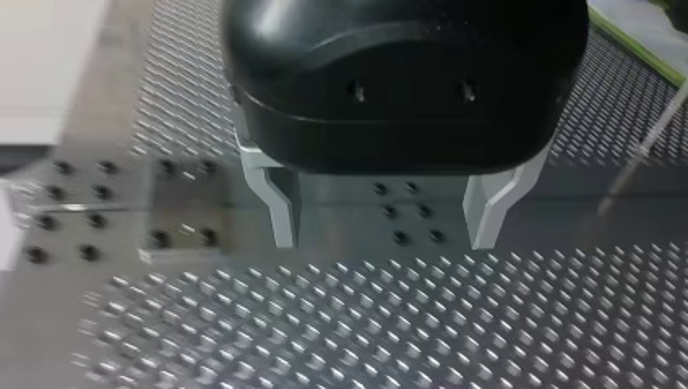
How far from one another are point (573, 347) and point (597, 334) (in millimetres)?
25

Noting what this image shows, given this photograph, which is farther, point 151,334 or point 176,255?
point 176,255

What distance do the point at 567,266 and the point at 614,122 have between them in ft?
0.988

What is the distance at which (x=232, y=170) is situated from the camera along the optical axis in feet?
1.323

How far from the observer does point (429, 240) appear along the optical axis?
0.380m

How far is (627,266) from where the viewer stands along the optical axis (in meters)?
0.396

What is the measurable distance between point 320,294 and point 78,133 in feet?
0.813

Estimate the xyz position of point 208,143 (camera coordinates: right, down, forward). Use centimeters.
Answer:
(-12.2, -5.7, 42.6)

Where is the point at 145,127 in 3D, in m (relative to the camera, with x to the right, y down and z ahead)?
(-0.177, -0.072, 0.428)

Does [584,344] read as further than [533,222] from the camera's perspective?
No

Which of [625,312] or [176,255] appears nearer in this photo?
[176,255]

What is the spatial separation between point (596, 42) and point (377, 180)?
0.597 m

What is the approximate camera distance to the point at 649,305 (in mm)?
367

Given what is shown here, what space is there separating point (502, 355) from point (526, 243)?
0.117 meters

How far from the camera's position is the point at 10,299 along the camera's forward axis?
0.281 metres

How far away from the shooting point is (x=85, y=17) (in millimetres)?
609

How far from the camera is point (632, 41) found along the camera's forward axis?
0.856 metres

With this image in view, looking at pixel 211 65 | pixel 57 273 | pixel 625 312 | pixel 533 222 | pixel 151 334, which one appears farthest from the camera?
pixel 211 65

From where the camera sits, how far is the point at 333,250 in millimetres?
354

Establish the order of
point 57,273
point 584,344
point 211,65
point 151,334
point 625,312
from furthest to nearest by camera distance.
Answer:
1. point 211,65
2. point 625,312
3. point 584,344
4. point 57,273
5. point 151,334

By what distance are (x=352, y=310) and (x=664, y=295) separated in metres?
0.246

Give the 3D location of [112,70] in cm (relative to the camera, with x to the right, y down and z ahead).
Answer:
(-23.4, -13.8, 48.9)

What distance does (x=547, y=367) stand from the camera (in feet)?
1.013
